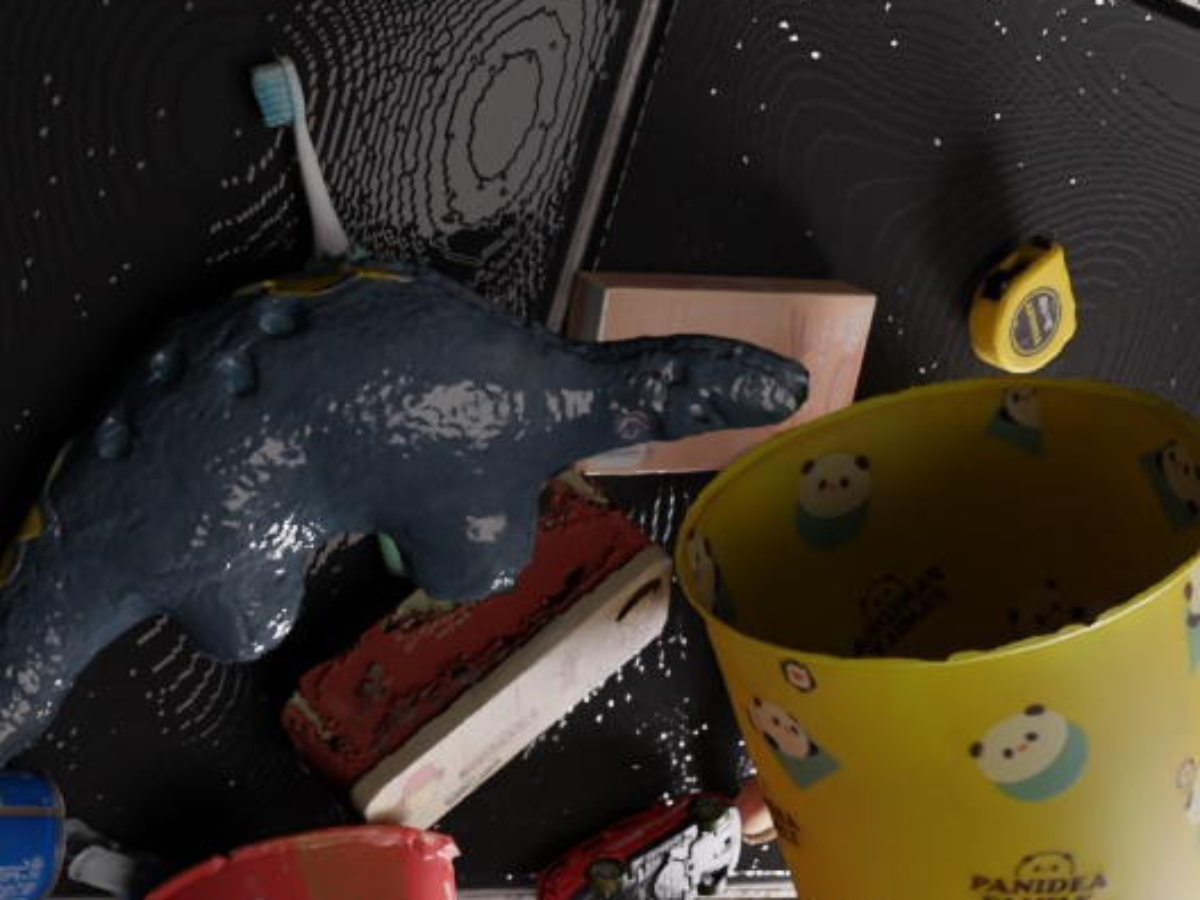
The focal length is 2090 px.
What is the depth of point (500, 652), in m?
0.847
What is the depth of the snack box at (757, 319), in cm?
93.7
